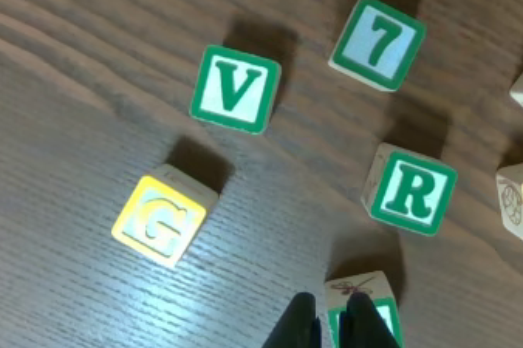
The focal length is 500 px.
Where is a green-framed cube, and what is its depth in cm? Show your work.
Location: (381, 37)
Endpoints: (361, 81), (395, 10)
Apparent size = √((395 − 361)² + (81 − 10)²) = 79 px
Physical size ≈ 3.1 cm
Depth = focal length × physical size / apparent size = 500 × 3.1 / 79 = 19.6 cm
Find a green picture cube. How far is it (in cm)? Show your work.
Location: (409, 184)
Endpoints: (396, 225), (420, 154)
Apparent size = √((420 − 396)² + (225 − 154)²) = 75 px
Physical size ≈ 3.1 cm
Depth = focal length × physical size / apparent size = 500 × 3.1 / 75 = 20.7 cm
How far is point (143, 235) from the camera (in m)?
0.204
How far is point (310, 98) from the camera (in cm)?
23.2
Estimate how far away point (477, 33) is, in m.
0.231
